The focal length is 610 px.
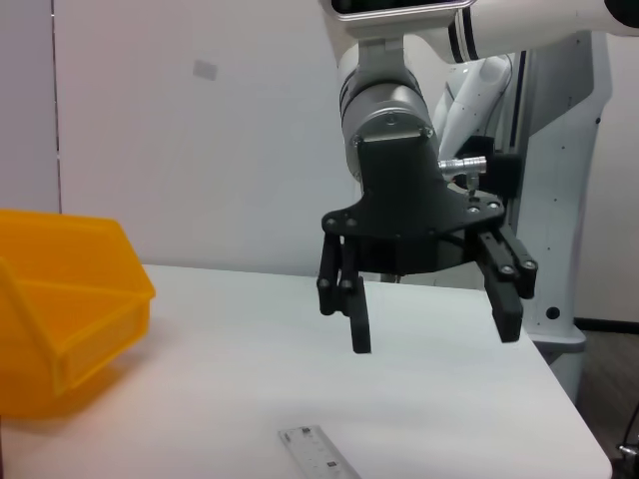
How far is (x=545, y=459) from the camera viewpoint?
0.41 metres

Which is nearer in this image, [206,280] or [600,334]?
[206,280]

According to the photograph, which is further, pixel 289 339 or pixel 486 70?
pixel 486 70

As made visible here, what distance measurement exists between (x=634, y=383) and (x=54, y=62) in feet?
7.35

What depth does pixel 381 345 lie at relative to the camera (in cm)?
59.1

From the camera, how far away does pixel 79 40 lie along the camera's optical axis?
78.9 centimetres

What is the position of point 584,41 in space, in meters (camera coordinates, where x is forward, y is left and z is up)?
(1.838, -0.813, 0.602)

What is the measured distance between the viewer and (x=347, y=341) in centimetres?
59.8

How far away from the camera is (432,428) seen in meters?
0.44

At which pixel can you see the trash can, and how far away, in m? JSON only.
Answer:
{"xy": [61, 329], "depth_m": 0.523}

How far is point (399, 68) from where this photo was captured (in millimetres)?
364

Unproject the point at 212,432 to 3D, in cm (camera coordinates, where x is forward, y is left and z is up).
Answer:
(42.3, 6.9, -13.2)

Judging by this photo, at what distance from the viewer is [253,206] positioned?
82.5cm

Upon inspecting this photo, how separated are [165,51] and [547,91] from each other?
4.764ft

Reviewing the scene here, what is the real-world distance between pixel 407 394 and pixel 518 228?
5.440 feet

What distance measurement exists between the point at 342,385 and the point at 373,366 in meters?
0.05

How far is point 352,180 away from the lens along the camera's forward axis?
81.1cm
